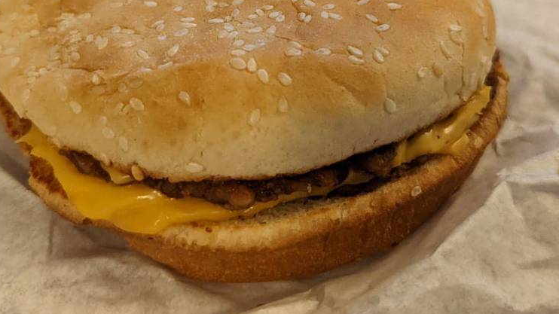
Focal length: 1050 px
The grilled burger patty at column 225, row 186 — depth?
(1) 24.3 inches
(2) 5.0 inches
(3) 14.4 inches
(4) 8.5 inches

4

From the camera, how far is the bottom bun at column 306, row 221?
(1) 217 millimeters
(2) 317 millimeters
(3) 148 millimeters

1

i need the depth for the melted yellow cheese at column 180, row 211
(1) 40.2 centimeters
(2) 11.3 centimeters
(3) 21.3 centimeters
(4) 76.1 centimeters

3

